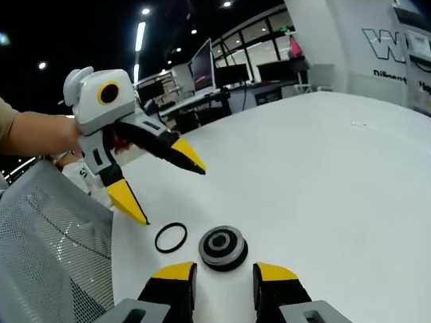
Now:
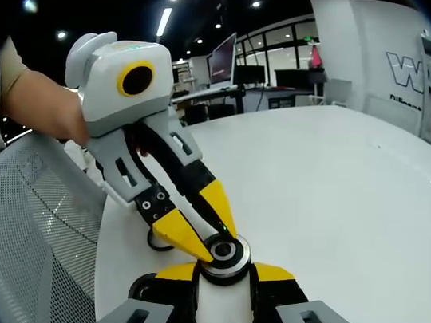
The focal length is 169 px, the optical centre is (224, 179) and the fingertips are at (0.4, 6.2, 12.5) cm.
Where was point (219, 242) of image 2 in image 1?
[216, 234]
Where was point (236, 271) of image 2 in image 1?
[233, 258]
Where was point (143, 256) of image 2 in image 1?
[153, 261]
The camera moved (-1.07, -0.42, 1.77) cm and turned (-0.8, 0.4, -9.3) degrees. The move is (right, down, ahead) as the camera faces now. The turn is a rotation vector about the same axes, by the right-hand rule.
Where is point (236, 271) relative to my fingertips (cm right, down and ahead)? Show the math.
In image 1: (233, 258)
Lens distortion: too large to triangulate
Depth by eye ≈ 11.0 cm
Right of the camera ≈ 0.9 cm
Down from the camera ≈ 6.6 cm
Offset = (right, down, depth) - fingertips = (0.9, 6.6, 11.0) - (0.4, 6.2, 12.5) = (0.5, 0.4, -1.5) cm
Between the fingers? yes
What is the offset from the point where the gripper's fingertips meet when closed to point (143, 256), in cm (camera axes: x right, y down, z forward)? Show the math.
In image 1: (153, 261)
Lens distortion: too large to triangulate
Depth by eye ≈ 14.4 cm
Right of the camera ≈ -8.3 cm
Down from the camera ≈ 7.8 cm
Offset = (right, down, depth) - fingertips = (-8.3, 7.8, 14.4) - (0.4, 6.2, 12.5) = (-8.7, 1.6, 1.9) cm
Between the fingers? no
